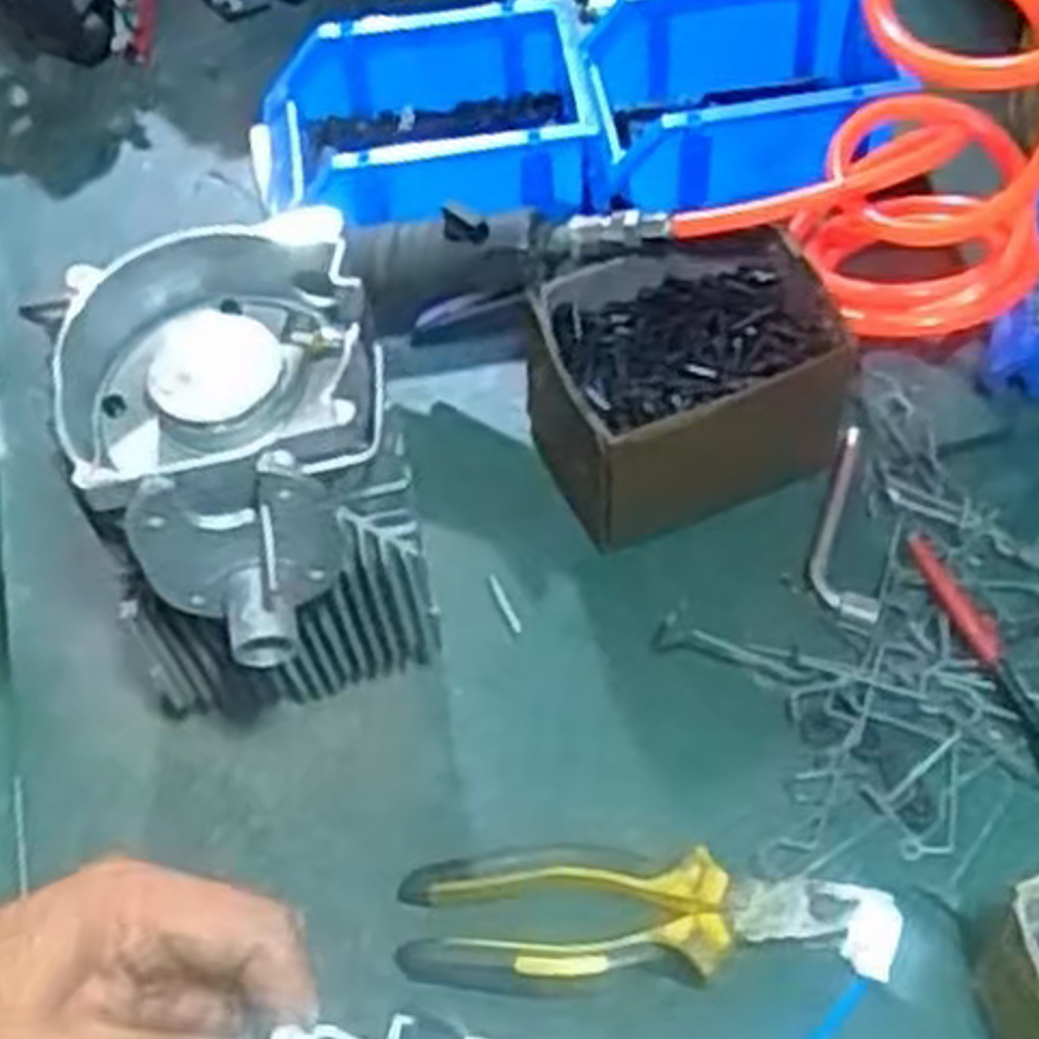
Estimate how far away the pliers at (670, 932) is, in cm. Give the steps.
Opposite edges: (398, 947), (843, 929)
Actual size parallel to the image plane ≈ 18.7 cm
Apparent size = √((843 − 398)² + (947 − 929)²) = 445 px
Focal length ≈ 1520 px
Distance = focal length × actual size ÷ apparent size = 1520 × 18.7 ÷ 445 = 63.9 cm
